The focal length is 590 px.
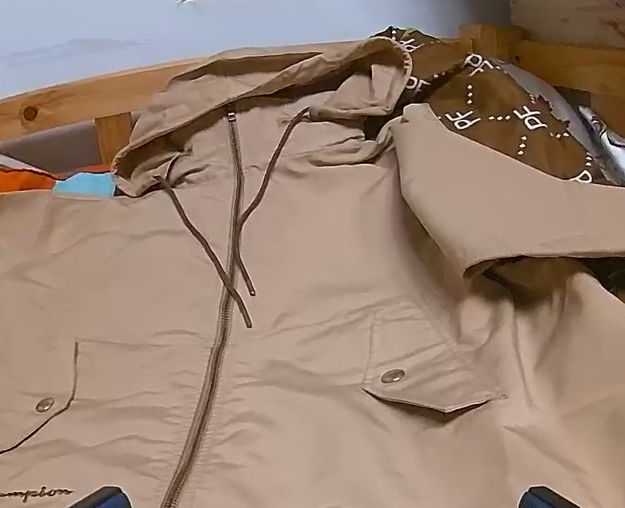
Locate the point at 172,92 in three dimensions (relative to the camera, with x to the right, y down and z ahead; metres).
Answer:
(-0.167, -0.199, 0.692)

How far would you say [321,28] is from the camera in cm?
82.0

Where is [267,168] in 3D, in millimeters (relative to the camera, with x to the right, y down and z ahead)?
(-46, -87, 600)

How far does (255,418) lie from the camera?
0.351m

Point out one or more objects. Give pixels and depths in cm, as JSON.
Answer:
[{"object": "beige hooded zip jacket", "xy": [286, 357], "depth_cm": 41.5}]

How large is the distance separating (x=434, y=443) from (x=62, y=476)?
0.210 m

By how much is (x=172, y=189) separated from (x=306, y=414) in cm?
35.3

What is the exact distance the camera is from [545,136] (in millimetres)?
545

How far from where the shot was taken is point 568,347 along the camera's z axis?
317 mm

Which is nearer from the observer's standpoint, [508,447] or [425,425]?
[508,447]

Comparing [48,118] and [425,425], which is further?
[48,118]

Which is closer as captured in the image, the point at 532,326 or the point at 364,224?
the point at 532,326

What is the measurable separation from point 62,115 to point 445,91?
47.8cm

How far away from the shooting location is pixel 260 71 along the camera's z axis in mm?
699

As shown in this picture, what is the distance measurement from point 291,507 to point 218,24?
69.6cm

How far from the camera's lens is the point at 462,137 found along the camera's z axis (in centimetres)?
53.7

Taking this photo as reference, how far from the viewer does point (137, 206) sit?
61.7cm

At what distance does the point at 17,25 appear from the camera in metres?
0.732
